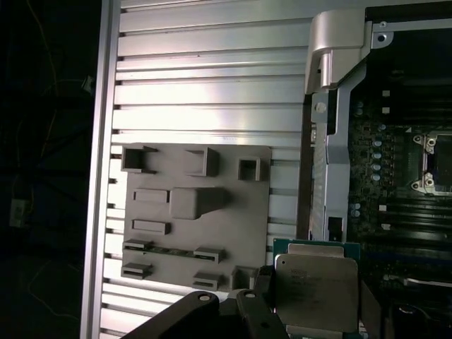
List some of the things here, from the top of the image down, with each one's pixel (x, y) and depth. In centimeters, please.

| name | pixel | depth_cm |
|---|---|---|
| open computer server chassis | [378, 83] | 32.1 |
| dark computer motherboard | [400, 194] | 32.6 |

